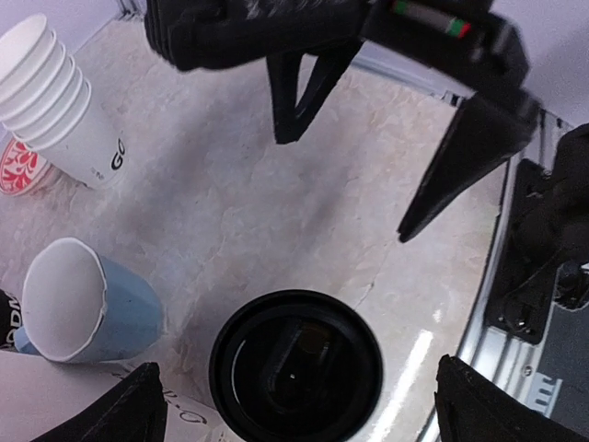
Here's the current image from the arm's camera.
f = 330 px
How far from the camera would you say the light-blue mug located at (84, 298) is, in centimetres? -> 23.0 centimetres.
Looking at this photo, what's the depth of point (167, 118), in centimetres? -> 36.1 centimetres.
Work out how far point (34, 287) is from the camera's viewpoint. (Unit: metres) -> 0.179 metres.
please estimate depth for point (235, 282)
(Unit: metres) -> 0.282 metres.
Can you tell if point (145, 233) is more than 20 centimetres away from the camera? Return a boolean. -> True
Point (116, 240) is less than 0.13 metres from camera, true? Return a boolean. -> False
